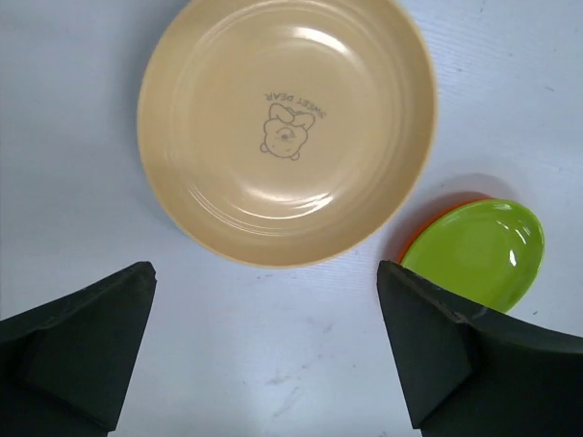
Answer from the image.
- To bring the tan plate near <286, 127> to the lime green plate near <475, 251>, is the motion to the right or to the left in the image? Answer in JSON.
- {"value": "right"}
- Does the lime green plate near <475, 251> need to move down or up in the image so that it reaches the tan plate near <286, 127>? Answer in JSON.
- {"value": "up"}
